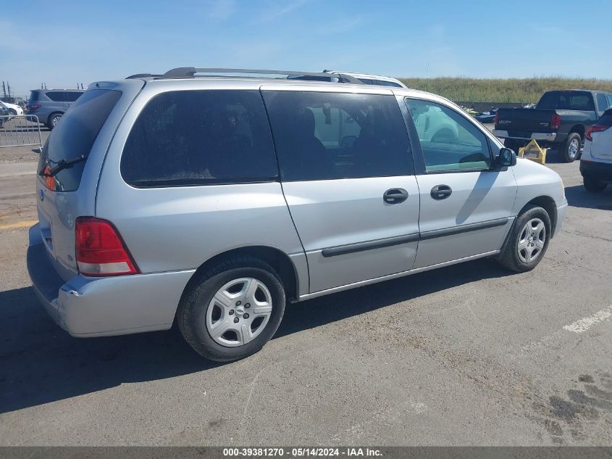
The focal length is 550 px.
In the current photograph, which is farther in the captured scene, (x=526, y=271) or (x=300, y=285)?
(x=526, y=271)

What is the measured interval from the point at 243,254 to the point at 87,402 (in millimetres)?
1304

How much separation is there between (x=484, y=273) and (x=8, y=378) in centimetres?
435

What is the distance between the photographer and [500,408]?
3271 mm

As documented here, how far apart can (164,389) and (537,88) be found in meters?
65.3

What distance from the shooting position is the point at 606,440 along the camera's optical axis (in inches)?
118

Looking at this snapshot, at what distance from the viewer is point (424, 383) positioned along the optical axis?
3.54m

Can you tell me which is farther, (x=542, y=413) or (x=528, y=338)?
(x=528, y=338)

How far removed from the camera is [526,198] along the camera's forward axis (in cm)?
532

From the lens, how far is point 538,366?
12.3ft

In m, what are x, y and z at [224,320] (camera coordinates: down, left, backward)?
(0.61, 0.54, -3.64)

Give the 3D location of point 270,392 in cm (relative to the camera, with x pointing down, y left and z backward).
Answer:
(101, 22, -342)

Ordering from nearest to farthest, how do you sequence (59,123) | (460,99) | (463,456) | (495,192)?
(463,456), (59,123), (495,192), (460,99)

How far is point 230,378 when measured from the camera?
11.7 ft

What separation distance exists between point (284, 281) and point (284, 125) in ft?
3.70

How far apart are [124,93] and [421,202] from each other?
7.81 feet

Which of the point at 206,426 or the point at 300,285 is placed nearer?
the point at 206,426

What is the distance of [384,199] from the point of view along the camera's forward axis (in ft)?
13.8

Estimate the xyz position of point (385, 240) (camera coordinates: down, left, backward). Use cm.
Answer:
(8, -62, -427)

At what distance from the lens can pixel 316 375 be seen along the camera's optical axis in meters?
3.62

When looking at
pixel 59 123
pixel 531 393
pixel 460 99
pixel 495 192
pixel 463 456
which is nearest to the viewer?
pixel 463 456

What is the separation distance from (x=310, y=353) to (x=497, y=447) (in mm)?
1434

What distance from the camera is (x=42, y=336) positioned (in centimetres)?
409
